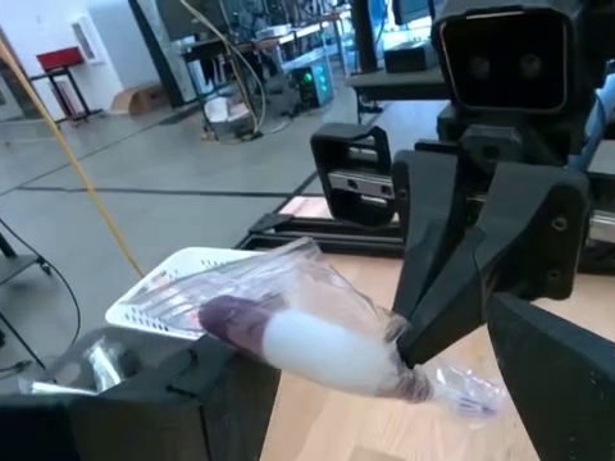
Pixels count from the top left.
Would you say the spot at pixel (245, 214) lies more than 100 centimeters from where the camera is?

yes

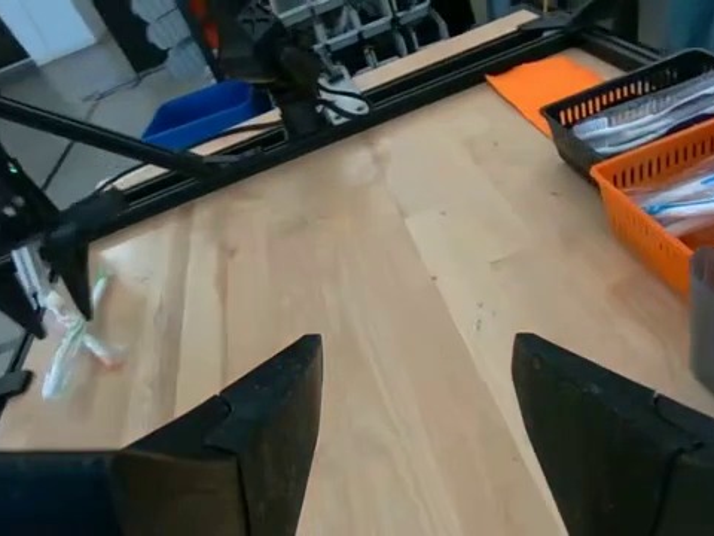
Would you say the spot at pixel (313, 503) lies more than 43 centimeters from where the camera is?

no

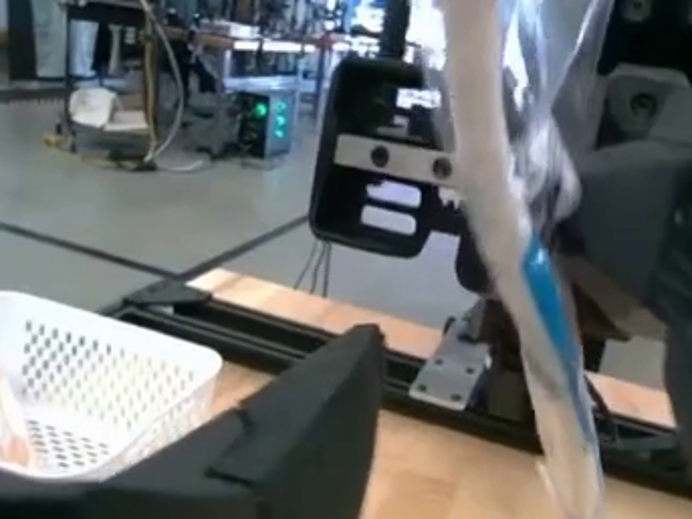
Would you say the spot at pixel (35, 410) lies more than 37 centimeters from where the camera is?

yes

